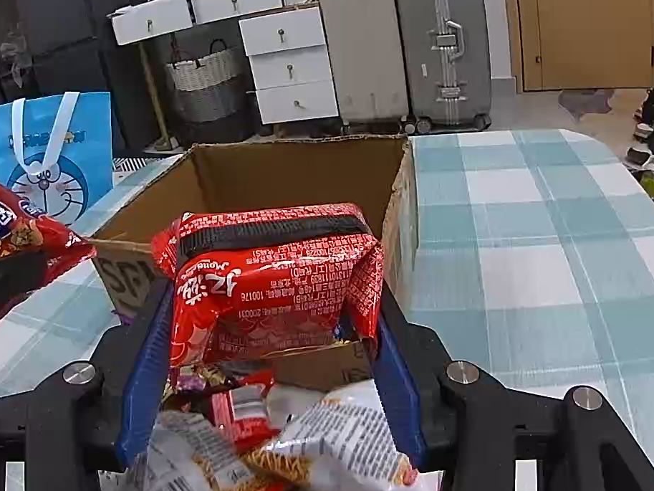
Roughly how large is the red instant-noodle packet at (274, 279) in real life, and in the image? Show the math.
Real size ~ 5.1 cm
Endpoints: (175, 291), (382, 266)
Apparent size = sqrt((382 - 175)**2 + (291 - 266)**2) = 209 px
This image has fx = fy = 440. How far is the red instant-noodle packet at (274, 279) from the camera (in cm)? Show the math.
Distance = focal length * real size / apparent size = 440 * 5.1 / 209 = 10.7 cm
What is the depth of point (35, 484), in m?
0.04
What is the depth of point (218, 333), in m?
0.10
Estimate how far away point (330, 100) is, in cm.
230.0
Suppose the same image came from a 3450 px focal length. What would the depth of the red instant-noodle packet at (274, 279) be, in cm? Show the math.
Distance = focal length * real size / apparent size = 3450 * 5.1 / 209 = 84.2 cm
